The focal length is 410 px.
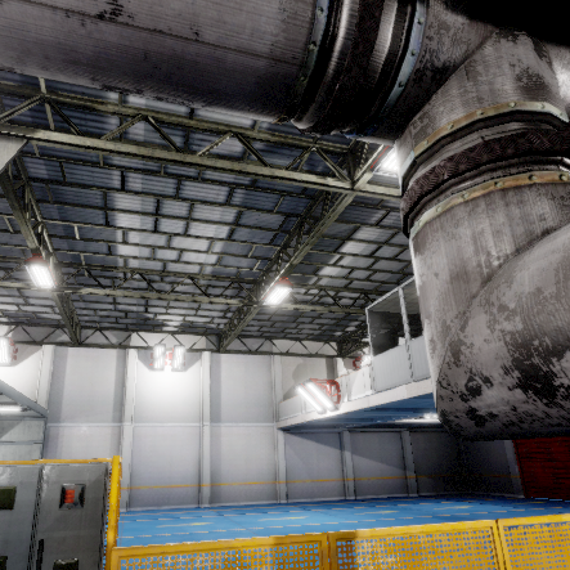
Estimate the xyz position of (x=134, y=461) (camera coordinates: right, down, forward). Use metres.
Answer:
(-7.51, 8.79, 19.01)

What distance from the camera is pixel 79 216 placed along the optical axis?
11974 mm

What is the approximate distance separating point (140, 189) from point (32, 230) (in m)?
3.12

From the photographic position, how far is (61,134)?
783 cm

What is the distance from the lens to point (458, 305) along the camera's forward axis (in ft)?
3.80

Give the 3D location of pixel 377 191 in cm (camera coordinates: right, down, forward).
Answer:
(209, -211, 1012)

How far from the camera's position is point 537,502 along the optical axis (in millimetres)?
19373

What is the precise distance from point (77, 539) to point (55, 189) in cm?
944

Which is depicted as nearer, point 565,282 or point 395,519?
point 565,282

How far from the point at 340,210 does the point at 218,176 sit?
325cm

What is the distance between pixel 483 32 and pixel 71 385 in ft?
72.5

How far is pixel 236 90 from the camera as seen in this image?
128 centimetres

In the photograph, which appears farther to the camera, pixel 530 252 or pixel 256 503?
pixel 256 503

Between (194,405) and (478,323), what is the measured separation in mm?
21724

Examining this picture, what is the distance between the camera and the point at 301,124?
1.49 metres

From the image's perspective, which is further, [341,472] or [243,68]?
[341,472]

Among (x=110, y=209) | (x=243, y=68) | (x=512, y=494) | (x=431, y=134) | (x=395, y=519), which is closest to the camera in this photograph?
(x=243, y=68)

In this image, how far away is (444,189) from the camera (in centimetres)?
129

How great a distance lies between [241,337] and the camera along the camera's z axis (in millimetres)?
23683

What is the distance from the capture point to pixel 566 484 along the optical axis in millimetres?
19807

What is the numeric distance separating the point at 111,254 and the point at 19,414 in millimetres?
8462

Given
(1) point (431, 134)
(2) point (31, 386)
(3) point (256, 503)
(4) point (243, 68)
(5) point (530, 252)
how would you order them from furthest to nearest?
(3) point (256, 503), (2) point (31, 386), (1) point (431, 134), (4) point (243, 68), (5) point (530, 252)

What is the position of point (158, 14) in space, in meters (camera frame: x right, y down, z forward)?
(-0.33, -0.68, 1.10)
